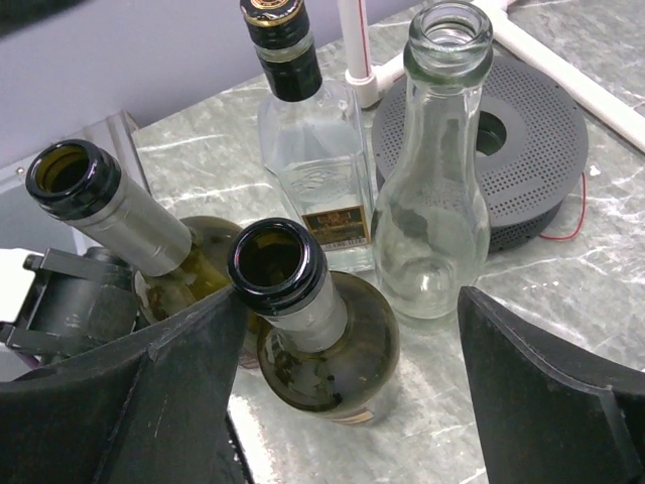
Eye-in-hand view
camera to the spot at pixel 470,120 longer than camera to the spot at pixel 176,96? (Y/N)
N

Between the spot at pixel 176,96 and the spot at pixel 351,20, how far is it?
about 273 mm

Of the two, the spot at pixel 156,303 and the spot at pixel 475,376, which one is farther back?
the spot at pixel 156,303

